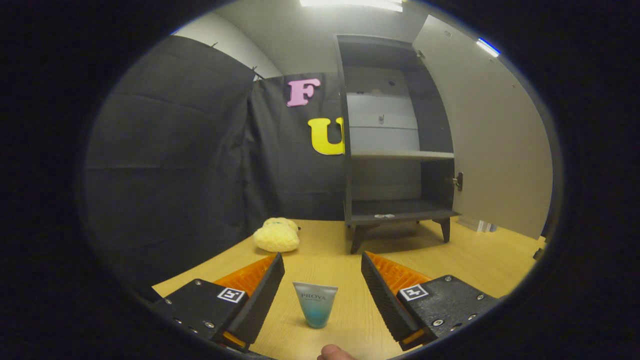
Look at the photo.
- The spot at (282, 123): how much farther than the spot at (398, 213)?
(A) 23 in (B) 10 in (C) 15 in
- A
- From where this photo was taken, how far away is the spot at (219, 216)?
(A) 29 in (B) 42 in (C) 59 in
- A
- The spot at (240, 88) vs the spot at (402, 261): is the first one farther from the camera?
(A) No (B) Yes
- B
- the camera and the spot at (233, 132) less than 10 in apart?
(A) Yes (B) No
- B
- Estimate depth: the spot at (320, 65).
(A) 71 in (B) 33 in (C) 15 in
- A
